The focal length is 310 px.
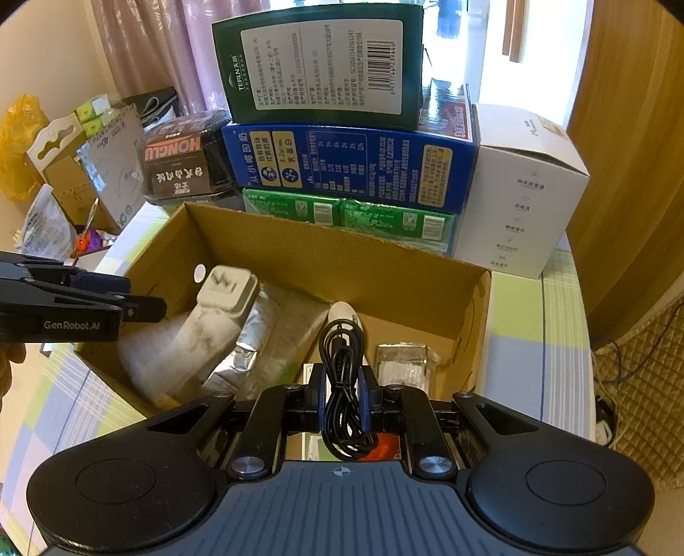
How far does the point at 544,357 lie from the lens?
0.321 meters

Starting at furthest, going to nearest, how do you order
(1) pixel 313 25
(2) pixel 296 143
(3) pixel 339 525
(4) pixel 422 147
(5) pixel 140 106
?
(5) pixel 140 106 > (2) pixel 296 143 > (4) pixel 422 147 > (1) pixel 313 25 > (3) pixel 339 525

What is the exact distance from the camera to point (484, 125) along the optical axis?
0.289m

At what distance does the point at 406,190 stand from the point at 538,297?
230mm

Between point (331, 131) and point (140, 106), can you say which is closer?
point (331, 131)

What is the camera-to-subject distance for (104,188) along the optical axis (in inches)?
33.30

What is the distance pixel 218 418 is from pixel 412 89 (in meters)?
0.274

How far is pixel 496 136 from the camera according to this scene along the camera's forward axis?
0.271 metres

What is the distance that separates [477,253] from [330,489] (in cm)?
38.8

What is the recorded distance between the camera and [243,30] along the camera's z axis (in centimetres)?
20.6

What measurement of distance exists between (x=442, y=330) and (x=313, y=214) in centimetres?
20.2

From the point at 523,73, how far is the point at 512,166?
52.9 cm

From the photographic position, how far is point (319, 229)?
283mm

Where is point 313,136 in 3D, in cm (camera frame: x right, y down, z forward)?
(-2.7, -16.1, 29.5)

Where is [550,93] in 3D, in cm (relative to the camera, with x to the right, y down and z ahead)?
(37.8, -36.3, 39.3)

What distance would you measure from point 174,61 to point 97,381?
134.8 centimetres

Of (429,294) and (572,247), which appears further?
(572,247)

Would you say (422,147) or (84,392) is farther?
(84,392)

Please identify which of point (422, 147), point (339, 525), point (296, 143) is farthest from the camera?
point (296, 143)

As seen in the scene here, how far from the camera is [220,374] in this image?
280 millimetres

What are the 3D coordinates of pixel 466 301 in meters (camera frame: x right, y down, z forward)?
(0.117, 0.006, 0.280)

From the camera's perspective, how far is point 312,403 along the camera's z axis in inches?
3.54

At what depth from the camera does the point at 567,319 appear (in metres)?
0.344
